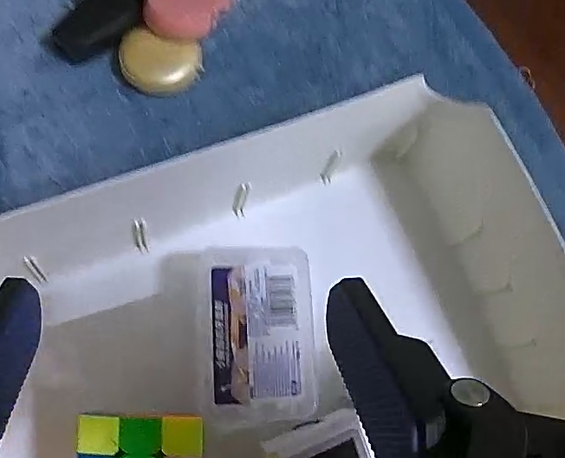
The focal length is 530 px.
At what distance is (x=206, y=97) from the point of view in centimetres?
32.3

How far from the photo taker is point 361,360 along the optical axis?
102 mm

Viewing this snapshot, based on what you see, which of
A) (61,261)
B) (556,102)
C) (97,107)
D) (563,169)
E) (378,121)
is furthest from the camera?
(556,102)

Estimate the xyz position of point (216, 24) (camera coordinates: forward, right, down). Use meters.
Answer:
(0.343, -0.043, -0.139)

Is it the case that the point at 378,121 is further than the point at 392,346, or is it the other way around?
the point at 378,121

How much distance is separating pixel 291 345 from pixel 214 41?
206mm

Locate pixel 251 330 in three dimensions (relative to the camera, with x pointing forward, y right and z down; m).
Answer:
(0.250, -0.013, 0.048)

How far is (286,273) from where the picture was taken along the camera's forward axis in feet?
0.863

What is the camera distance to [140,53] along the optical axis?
30.6cm

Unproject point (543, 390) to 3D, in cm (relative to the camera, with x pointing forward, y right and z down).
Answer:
(27.9, 15.7, 9.8)

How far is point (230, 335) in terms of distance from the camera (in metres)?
0.247

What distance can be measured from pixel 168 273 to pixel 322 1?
0.231 meters

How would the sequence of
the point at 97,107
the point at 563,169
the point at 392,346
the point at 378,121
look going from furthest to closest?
the point at 563,169
the point at 97,107
the point at 378,121
the point at 392,346

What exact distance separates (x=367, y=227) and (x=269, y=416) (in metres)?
0.129

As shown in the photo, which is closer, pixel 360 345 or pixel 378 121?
pixel 360 345

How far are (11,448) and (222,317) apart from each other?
13.0 cm

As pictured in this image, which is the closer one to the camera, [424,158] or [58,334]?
[58,334]

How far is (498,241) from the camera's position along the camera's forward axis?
284 mm

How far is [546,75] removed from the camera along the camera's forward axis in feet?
4.335

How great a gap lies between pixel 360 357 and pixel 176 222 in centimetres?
18.8

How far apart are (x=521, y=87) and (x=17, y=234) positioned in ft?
1.212

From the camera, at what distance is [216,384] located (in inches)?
9.40

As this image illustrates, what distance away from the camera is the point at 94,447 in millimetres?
199
